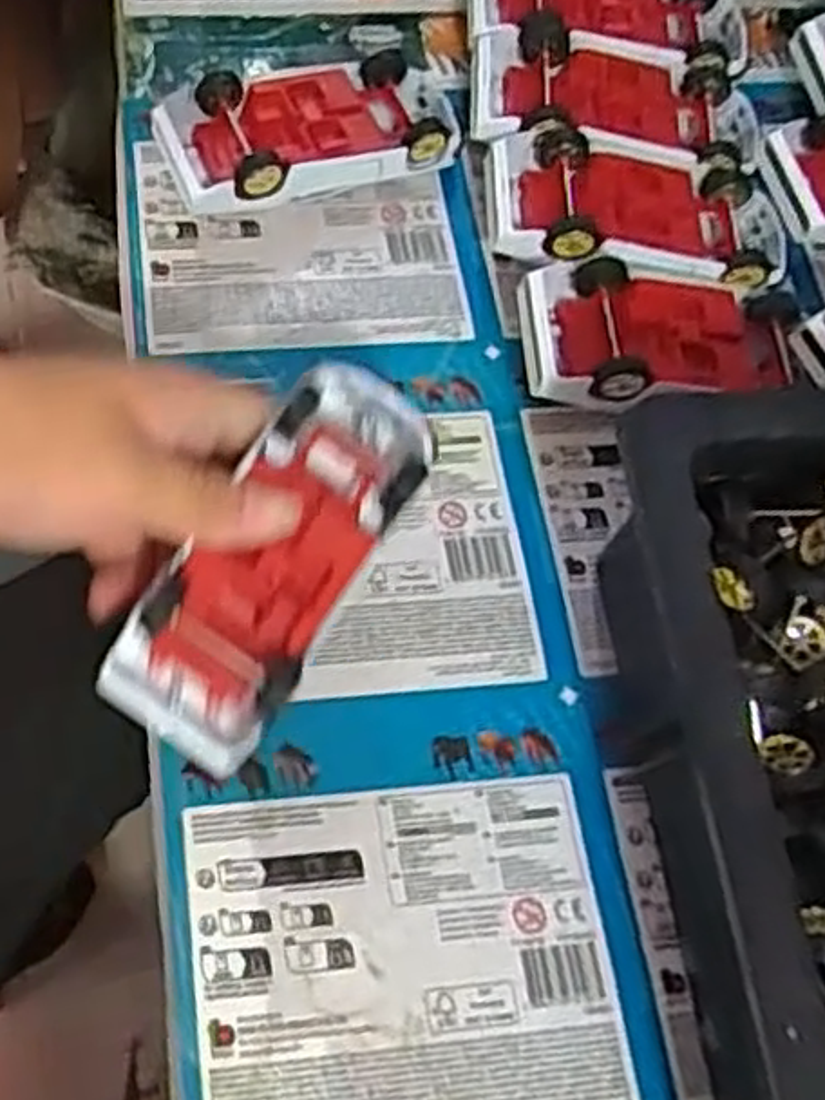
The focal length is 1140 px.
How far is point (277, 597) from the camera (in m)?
0.353
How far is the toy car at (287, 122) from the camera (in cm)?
48.6
